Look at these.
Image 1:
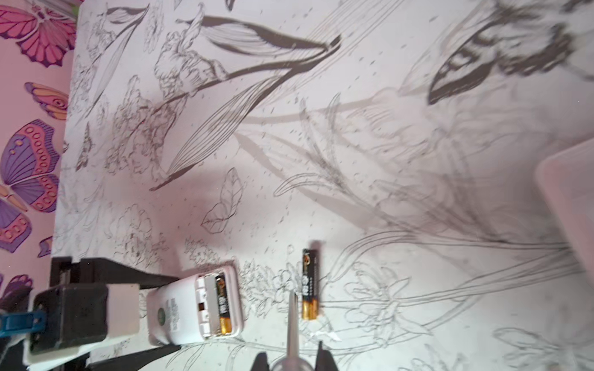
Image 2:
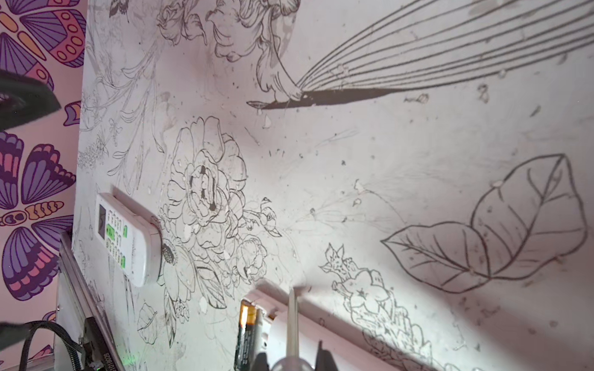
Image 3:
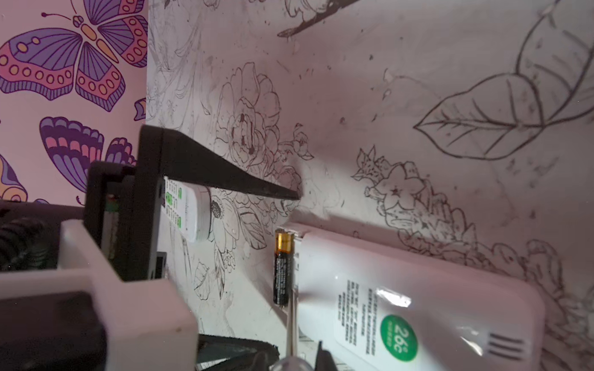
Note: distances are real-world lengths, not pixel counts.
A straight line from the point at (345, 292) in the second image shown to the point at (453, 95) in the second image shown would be 9.3 cm long.
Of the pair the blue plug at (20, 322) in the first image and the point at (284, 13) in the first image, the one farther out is the point at (284, 13) in the first image.
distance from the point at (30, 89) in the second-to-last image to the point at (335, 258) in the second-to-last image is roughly 15.7 cm
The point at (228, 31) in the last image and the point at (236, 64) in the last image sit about 3.3 cm from each other.
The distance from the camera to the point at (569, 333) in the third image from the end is 11.9 cm.
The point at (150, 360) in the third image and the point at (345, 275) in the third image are 8.5 cm apart.
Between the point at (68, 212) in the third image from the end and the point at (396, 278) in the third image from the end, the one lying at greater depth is the point at (68, 212) in the third image from the end.
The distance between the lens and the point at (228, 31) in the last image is 25.2 cm.
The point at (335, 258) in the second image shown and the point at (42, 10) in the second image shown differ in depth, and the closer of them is the point at (335, 258) in the second image shown.
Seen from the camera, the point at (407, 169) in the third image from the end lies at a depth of 16.9 cm.
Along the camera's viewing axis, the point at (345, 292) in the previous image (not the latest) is 14.1 cm out.
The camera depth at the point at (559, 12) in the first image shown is 13.9 cm.
